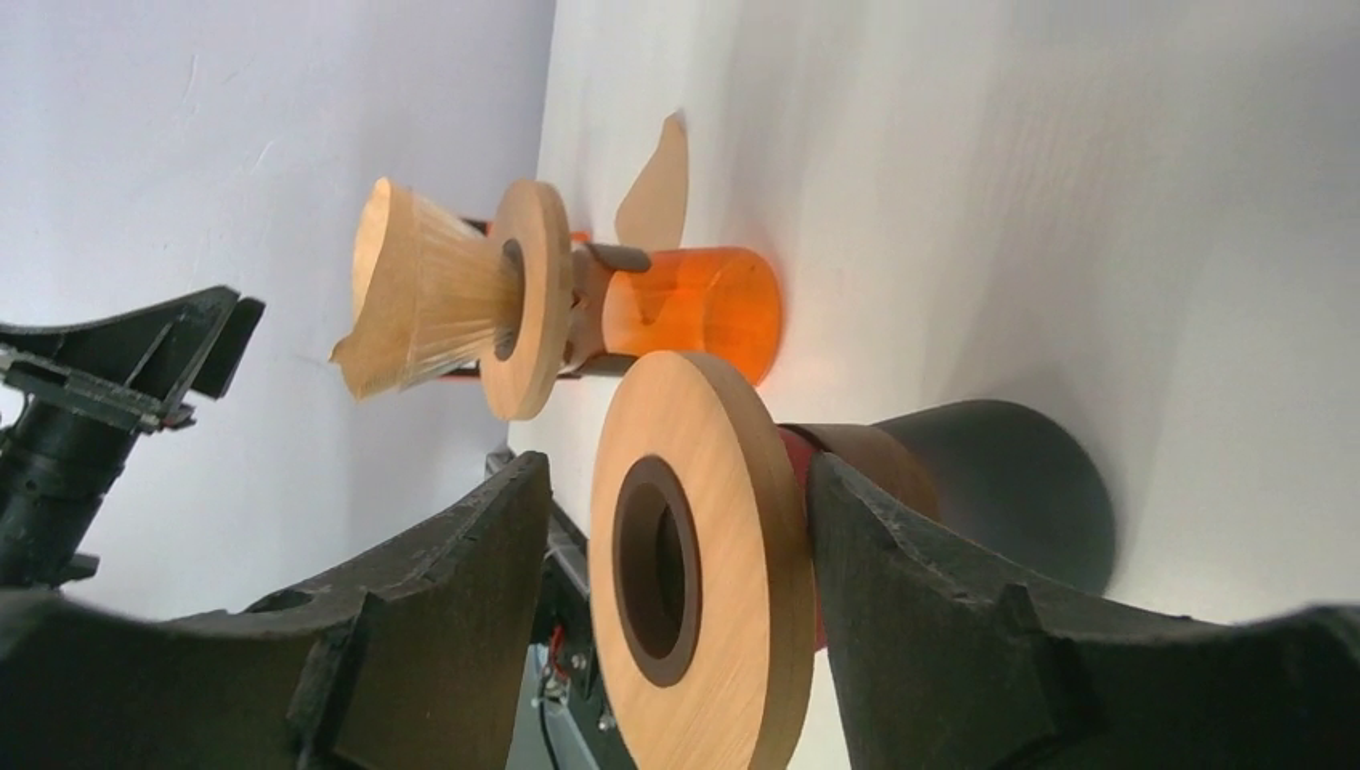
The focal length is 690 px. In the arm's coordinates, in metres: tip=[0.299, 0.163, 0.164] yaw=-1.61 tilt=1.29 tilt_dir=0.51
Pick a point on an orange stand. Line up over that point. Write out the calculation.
Orange stand: at (700, 305)
Spot straight below the gripper: (721, 462)
Error right in the picture: about -0.181 m
Error up in the picture: about 0.074 m
Picture right, in the arm's axes = (cos(yaw), sin(yaw)) = (cos(-1.61), sin(-1.61)) = (-0.039, -0.999)
Picture up, in the arm's axes = (-sin(yaw), cos(yaw)) = (0.999, -0.039)
Move = error right * picture right + error up * picture up = -0.181 * (-0.039, -0.999) + 0.074 * (0.999, -0.039) = (0.081, 0.178) m
Target = tip + move = (0.299, 0.163) + (0.081, 0.178) = (0.380, 0.341) m
Distance to move = sqrt(0.081^2 + 0.178^2) = 0.196 m
Lined up before moving (within 0.02 m)? 0.196 >= 0.02, so no
